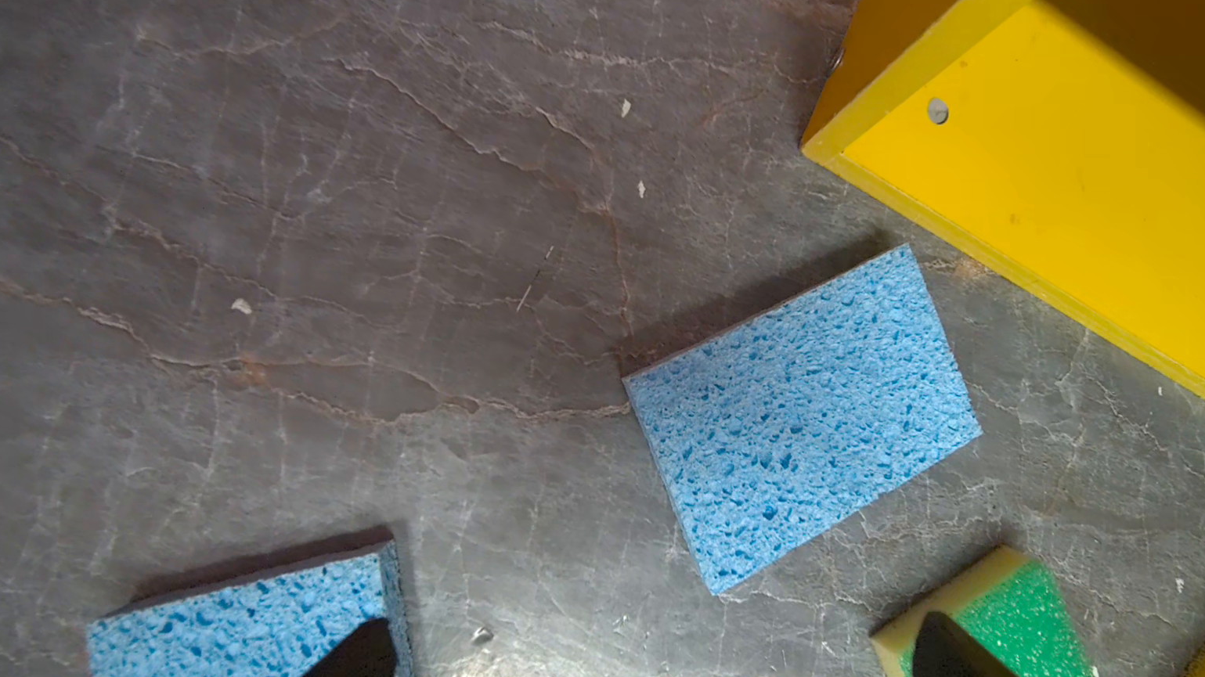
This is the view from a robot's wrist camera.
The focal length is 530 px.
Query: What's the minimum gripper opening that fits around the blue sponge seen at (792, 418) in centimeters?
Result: 7.4
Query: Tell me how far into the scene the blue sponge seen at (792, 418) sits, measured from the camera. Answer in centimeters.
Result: 18.9
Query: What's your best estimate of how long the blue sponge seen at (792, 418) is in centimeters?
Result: 11.9
